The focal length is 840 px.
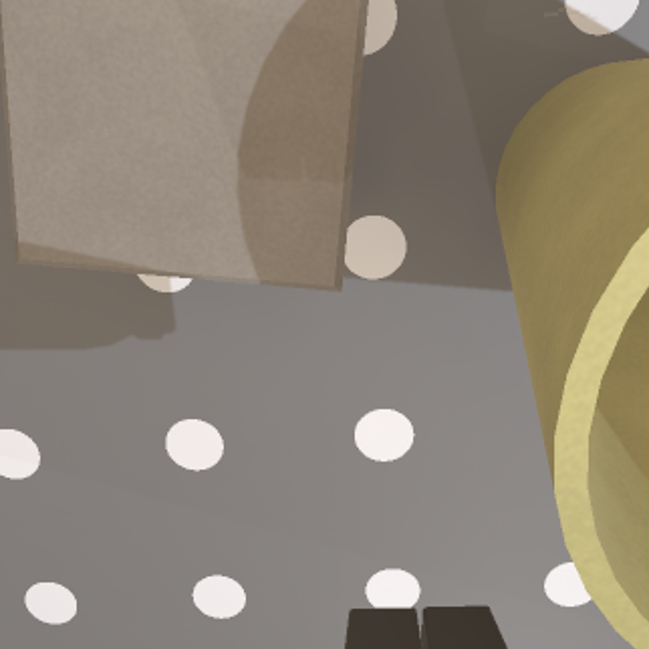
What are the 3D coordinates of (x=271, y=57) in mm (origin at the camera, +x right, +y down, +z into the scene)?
(-7, -37, 119)

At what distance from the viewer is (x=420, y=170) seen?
0.174 meters

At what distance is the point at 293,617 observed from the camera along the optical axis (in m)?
0.216

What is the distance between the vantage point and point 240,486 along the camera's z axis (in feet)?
0.664

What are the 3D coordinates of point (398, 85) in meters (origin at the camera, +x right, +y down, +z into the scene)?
(0.014, -0.047, 0.169)

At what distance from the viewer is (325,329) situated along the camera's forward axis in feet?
0.614

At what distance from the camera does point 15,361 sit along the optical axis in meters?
0.193

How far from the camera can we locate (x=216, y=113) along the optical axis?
0.121 m

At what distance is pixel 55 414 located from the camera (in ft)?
0.647

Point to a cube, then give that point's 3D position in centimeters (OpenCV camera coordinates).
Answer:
[180,83], at (-2.0, -3.4, 12.0)

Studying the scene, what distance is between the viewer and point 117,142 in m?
0.123
